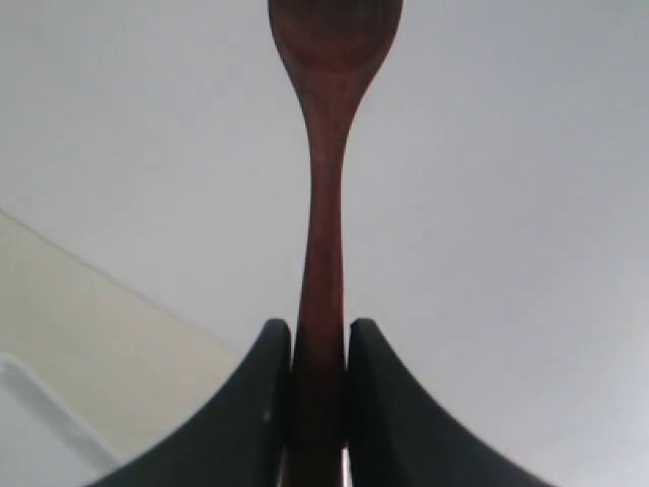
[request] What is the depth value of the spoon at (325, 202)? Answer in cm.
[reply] around 11.3 cm
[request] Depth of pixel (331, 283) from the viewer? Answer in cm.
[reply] around 10.6 cm
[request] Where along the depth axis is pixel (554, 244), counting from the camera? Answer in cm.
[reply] around 54.2 cm
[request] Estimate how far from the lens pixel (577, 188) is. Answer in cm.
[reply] around 49.6 cm
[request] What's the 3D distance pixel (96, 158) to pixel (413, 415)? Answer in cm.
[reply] around 44.1 cm
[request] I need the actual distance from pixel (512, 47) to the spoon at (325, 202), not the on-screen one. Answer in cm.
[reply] around 35.7 cm
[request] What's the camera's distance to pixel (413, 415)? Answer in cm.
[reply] around 7.8 cm
